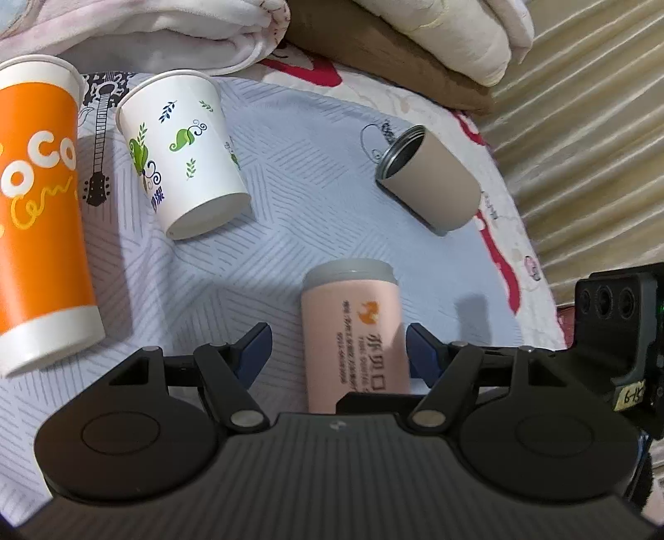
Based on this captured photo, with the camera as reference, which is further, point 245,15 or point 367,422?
point 245,15

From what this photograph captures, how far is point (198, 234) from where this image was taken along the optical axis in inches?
6.87

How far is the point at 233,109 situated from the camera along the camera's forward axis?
0.766ft

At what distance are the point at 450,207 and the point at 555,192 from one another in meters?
0.819

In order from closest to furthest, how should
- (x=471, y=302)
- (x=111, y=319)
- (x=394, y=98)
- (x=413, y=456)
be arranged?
(x=413, y=456) → (x=111, y=319) → (x=471, y=302) → (x=394, y=98)

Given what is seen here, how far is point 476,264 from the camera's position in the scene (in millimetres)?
392

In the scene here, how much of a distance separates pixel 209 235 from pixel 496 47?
2.138ft

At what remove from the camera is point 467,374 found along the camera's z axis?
0.259ft

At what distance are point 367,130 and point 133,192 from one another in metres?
0.280

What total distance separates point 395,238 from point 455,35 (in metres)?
0.409

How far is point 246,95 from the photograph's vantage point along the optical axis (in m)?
0.244

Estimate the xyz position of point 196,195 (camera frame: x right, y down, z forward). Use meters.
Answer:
(-0.065, -0.030, 0.134)

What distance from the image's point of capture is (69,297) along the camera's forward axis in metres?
0.084

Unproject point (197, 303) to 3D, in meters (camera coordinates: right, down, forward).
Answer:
(-0.078, 0.025, 0.164)

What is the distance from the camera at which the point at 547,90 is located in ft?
2.719

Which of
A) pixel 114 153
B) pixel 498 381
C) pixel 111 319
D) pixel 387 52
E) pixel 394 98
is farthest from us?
pixel 394 98

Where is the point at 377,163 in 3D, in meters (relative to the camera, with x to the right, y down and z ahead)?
(0.048, -0.108, 0.337)

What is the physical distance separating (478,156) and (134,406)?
0.787m

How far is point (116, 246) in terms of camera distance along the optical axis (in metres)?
0.144

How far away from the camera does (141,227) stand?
15.6 centimetres

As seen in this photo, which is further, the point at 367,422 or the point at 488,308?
the point at 488,308

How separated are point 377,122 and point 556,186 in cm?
82.3

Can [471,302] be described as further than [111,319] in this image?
Yes
